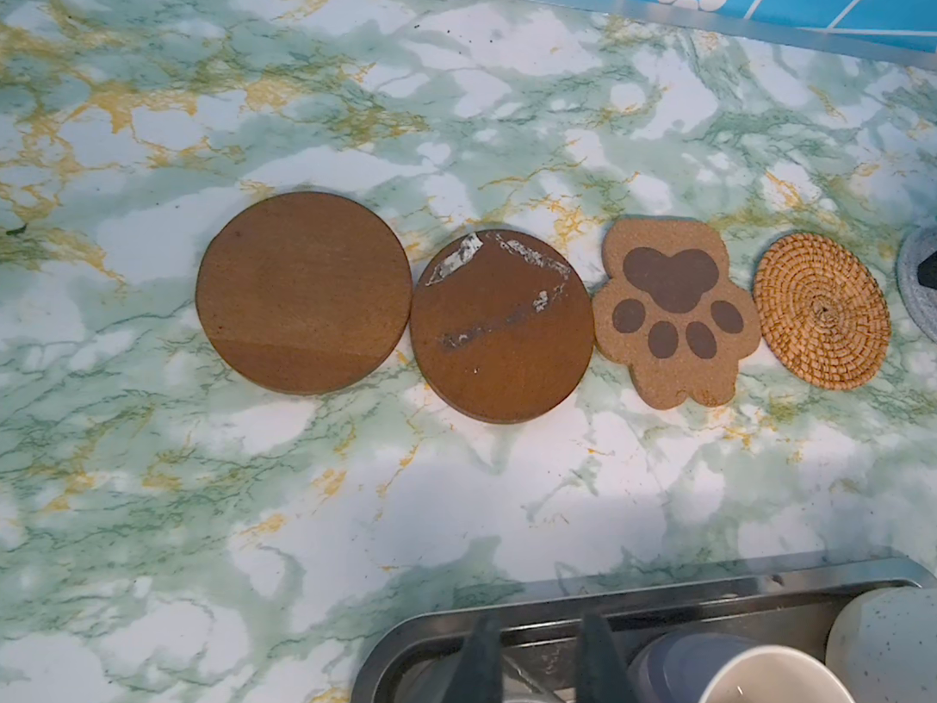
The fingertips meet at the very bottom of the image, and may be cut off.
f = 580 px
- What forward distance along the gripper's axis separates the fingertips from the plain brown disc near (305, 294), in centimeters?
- 22.7 centimeters
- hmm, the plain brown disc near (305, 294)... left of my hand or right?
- left
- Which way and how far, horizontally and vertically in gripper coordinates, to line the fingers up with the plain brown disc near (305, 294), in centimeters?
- left 12.3 centimeters / down 4.6 centimeters
